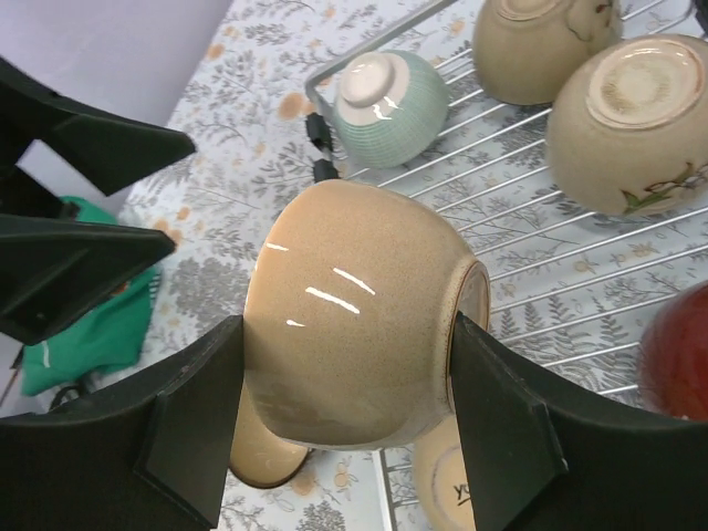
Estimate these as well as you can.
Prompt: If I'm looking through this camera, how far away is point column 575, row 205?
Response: Close to 13.9 inches.

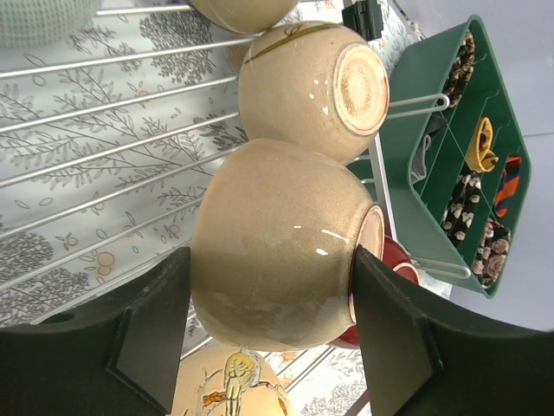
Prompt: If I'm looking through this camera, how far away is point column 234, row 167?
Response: Close to 5.9 inches.

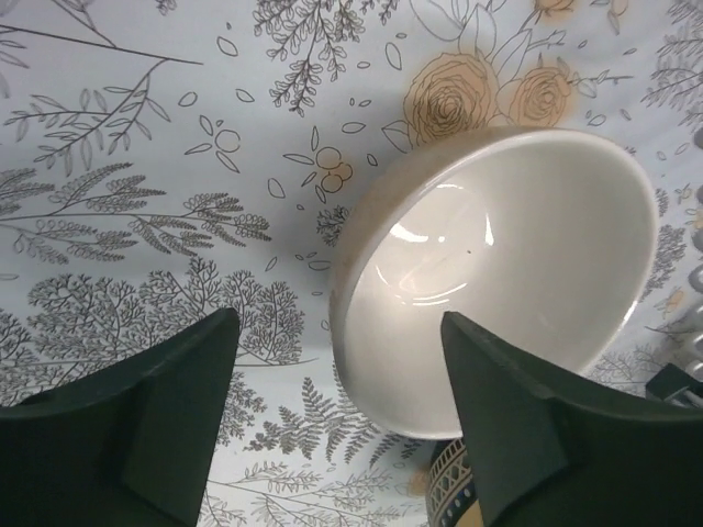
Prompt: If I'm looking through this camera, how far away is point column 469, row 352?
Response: Close to 4.6 inches.

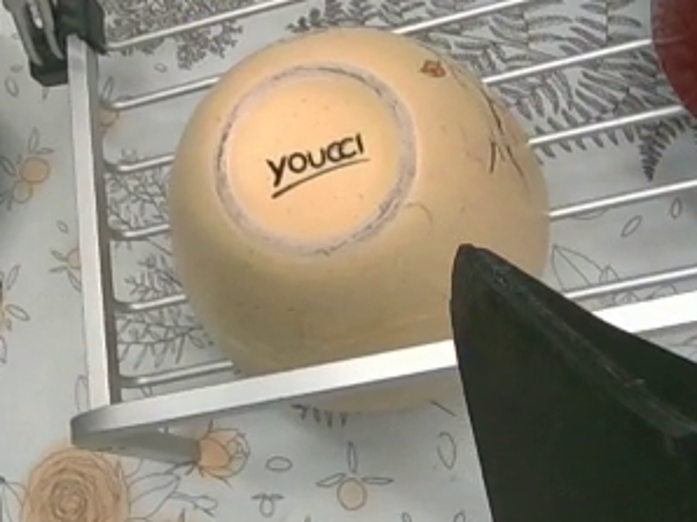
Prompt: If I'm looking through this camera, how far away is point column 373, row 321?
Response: Close to 8.7 inches.

